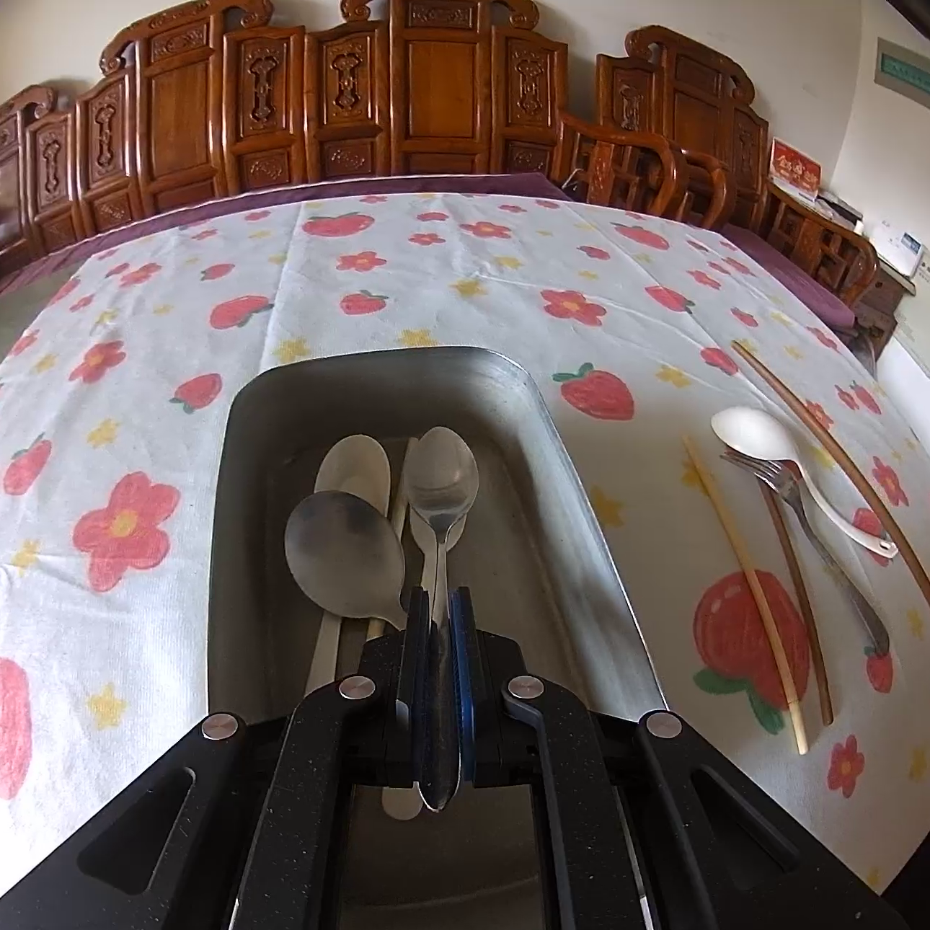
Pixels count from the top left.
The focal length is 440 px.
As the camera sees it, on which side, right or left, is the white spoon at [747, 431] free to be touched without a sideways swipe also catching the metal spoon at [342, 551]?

right

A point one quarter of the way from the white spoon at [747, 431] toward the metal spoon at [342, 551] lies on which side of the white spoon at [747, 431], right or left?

left

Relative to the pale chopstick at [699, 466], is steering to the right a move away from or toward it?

toward

